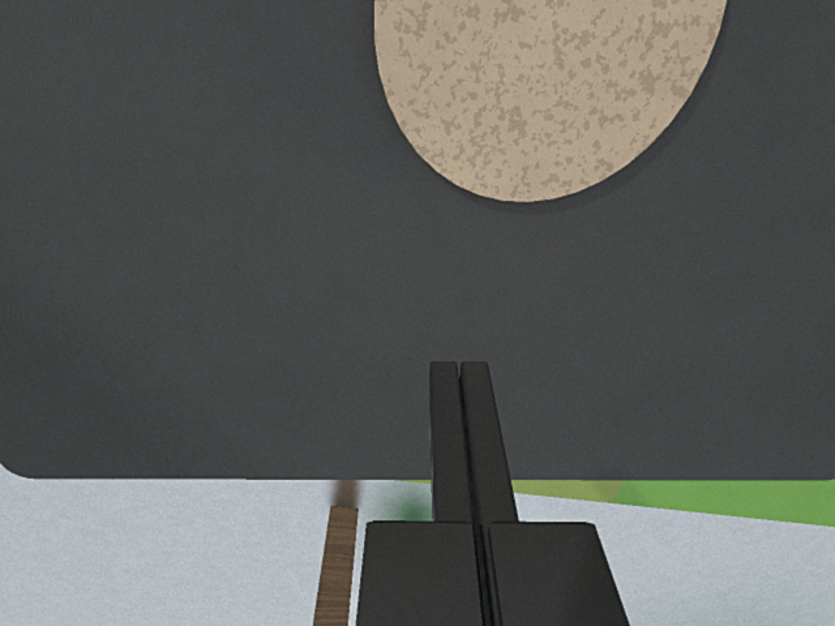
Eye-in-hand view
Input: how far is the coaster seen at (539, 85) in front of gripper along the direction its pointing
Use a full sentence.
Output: In the pointing direction, the distance still to close between the jaws and the coaster seen at (539, 85) is 7.0 cm.
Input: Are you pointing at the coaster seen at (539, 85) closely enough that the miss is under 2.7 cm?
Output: nope
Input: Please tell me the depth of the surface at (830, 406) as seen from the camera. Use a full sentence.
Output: The estimated depth of the surface at (830, 406) from the camera is 22.9 cm.
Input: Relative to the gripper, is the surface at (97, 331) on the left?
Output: yep
